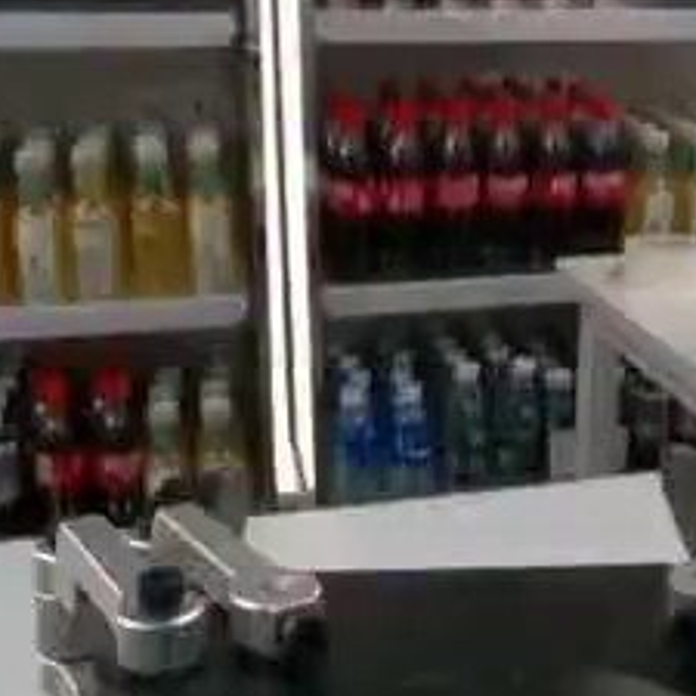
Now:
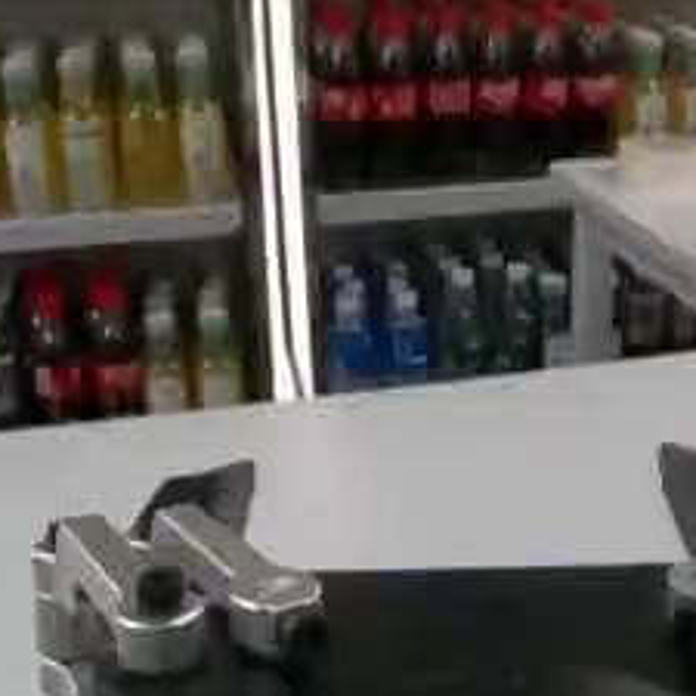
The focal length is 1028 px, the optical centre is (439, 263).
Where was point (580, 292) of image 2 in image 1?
[585, 390]
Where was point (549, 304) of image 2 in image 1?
[554, 400]
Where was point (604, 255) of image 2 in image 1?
[610, 353]
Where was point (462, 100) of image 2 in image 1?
[470, 195]
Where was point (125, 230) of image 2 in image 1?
[130, 320]
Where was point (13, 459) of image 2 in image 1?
[3, 574]
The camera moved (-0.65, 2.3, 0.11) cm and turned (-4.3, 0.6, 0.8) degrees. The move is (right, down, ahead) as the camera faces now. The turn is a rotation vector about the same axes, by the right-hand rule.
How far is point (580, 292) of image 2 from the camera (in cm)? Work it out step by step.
Same point in image 1: (585, 390)
Lens distortion: small
With the camera's turn undone = (585, 390) rotated by (4.3, -0.6, -0.8) degrees = (574, 310)
Shift in y = 310 − 292 = 18 px
Pixels from centre = 310 − 263 = 47 px
Depth = (focal length × move down − pixels from centre × move ahead) / shift = (1028 × 2.3 − 47 × 0.11) / 18 = (2364.4 − 5.17) / 18 = 2359.23 / 18 = 131.1 cm
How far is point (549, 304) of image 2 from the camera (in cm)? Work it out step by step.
Same point in image 1: (554, 400)
Lens distortion: small
With the camera's turn undone = (554, 400) rotated by (4.3, -0.6, -0.8) degrees = (544, 320)
Shift in y = 320 − 304 = 16 px
Pixels from centre = 320 − 263 = 57 px
Depth = (focal length × move down − pixels from centre × move ahead) / shift = (1028 × 2.3 − 57 × 0.11) / 16 = (2364.4 − 6.27) / 16 = 2358.13 / 16 = 147.4 cm
